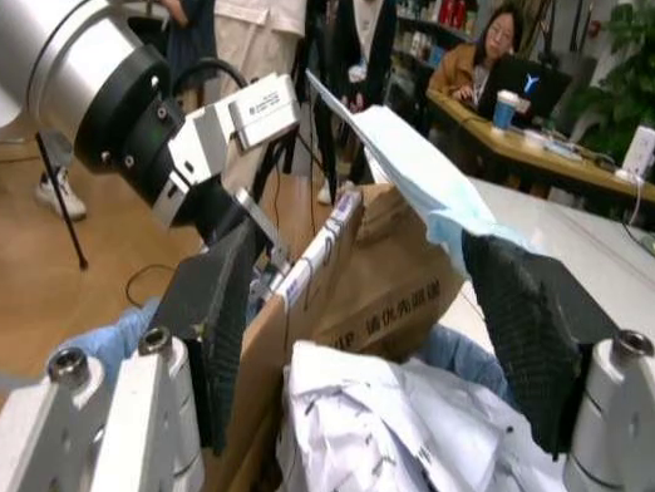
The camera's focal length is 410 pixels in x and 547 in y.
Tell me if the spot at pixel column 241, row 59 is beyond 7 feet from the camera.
No.
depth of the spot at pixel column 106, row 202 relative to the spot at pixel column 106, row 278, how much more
1.4 feet more distance.
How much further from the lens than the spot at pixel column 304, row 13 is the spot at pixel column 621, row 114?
That's about 3.7 feet.
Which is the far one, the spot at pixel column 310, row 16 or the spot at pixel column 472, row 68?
Probably the spot at pixel column 472, row 68.
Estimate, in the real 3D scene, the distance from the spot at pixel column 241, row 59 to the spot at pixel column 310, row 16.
About 0.8 feet, straight-line.
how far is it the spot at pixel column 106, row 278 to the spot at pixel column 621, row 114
~9.2 feet
